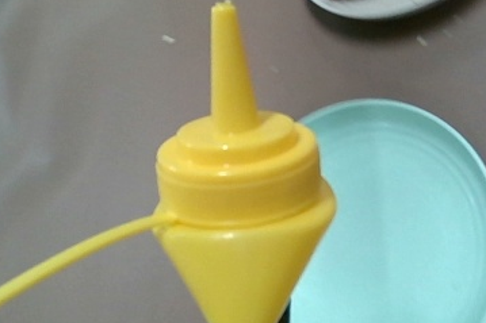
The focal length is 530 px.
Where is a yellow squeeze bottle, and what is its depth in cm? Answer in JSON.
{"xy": [247, 196], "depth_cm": 10.5}
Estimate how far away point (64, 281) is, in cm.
51.0
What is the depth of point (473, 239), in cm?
31.5
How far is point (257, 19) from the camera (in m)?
0.495
